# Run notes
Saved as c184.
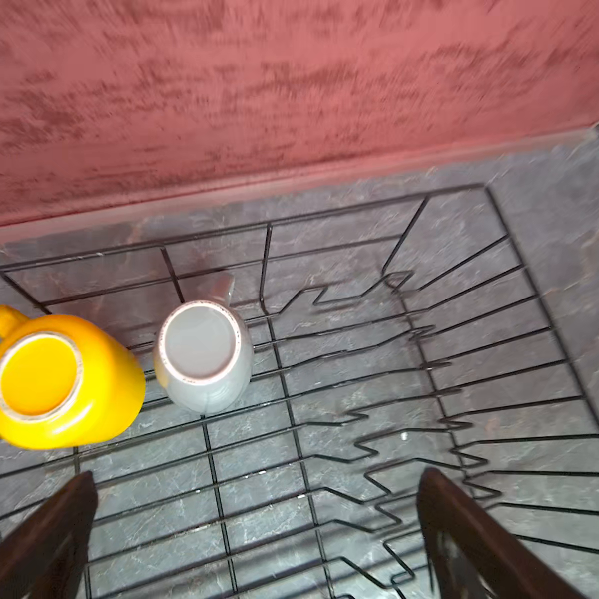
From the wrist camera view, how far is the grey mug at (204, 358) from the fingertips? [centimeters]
12.6

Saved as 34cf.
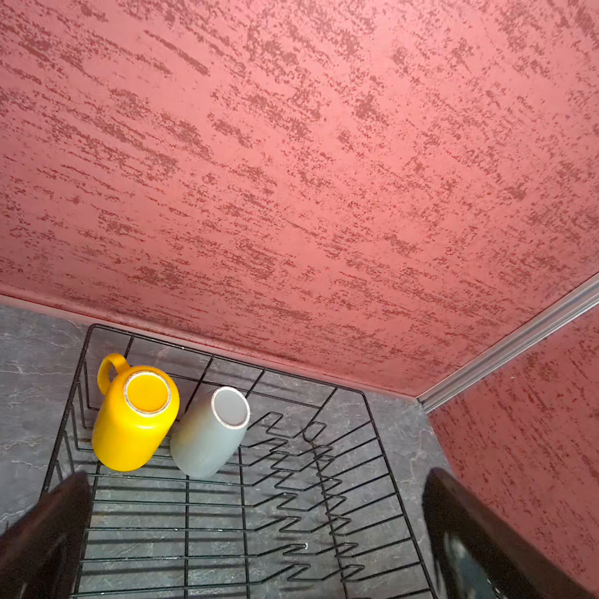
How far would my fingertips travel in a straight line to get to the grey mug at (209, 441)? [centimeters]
32.2

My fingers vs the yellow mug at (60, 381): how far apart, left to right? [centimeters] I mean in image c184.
left 11.8

